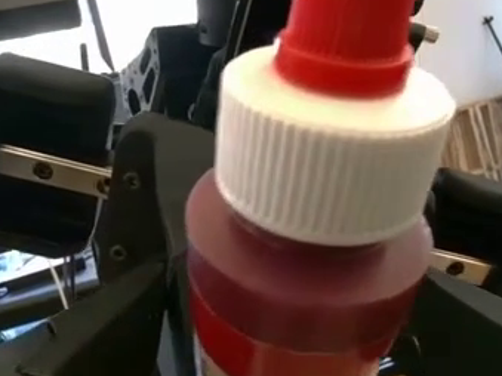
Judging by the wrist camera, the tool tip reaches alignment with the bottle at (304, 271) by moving up.
